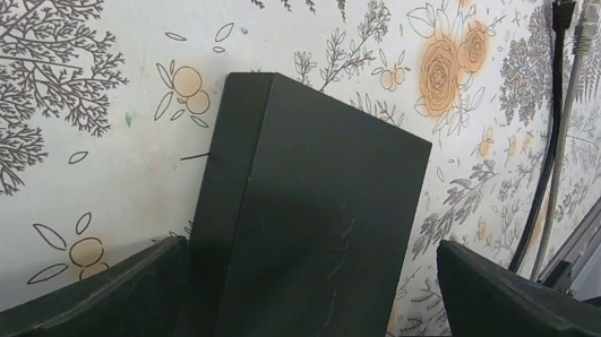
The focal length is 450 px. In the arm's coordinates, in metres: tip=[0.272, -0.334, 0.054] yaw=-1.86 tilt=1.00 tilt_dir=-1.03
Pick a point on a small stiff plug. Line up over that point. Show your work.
Small stiff plug: pixel (564, 7)
Spot straight below the gripper: (297, 244)
Offset right in the picture ≈ 0.278 m
Offset up in the picture ≈ 0.119 m
Picture right, in the arm's axes = (cos(yaw), sin(yaw)) = (cos(-1.86), sin(-1.86)) = (-0.285, -0.958)
Picture up, in the arm's axes = (-sin(yaw), cos(yaw)) = (0.958, -0.285)
Move = offset right × picture right + offset up × picture up = 0.278 × (-0.285, -0.958) + 0.119 × (0.958, -0.285) = (0.035, -0.300) m
Goal = tip + move = (0.272, -0.334) + (0.035, -0.300) = (0.307, -0.634) m
Distance to move = √(0.035² + (-0.300)²) = 0.302 m
Lined up before moving (within 0.02 m)? 0.302 ≥ 0.02, so no
